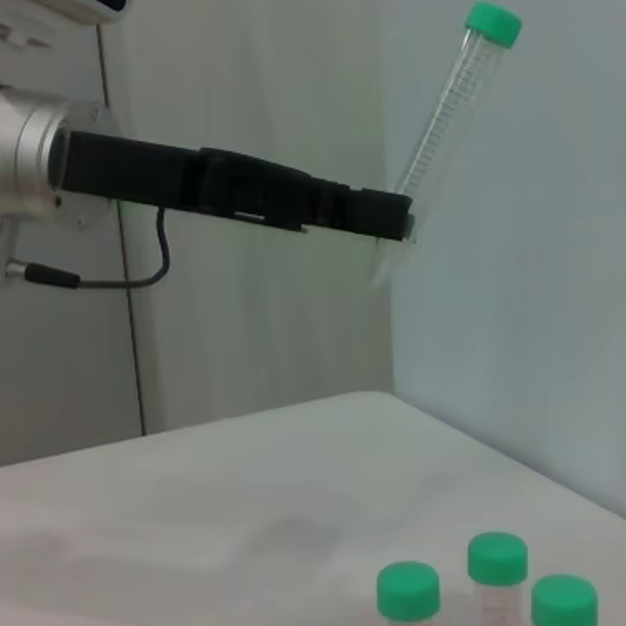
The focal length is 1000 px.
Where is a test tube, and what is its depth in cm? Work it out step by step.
Pixel: (563, 600)
Edges: (532, 621), (596, 621)
Apparent span = 596 − 532 = 64 px
True span ≈ 2.0 cm
Distance from the camera = focal length × true span / apparent span = 1000 × 2.0 / 64 = 31.2 cm
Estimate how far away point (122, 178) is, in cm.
43.1
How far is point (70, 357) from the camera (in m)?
2.203
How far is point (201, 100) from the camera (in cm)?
167.2
